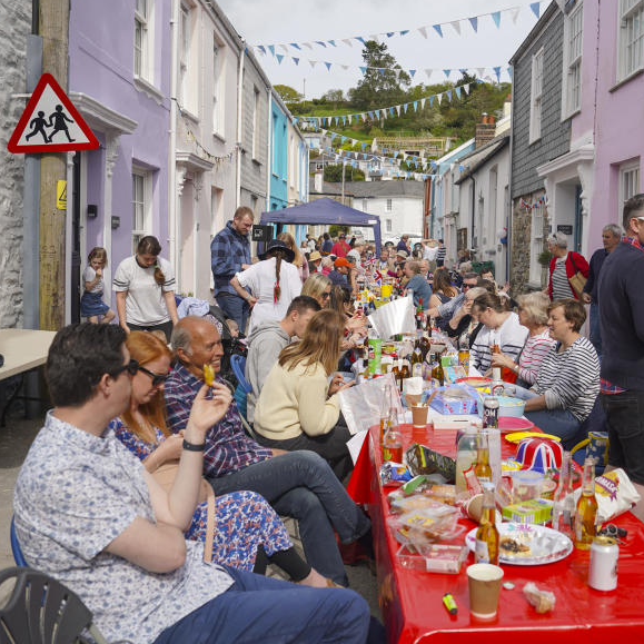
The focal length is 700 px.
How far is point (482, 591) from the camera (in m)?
1.925
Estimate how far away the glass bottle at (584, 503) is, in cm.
241.2
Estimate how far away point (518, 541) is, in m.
2.377
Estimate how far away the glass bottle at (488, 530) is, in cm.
225.4
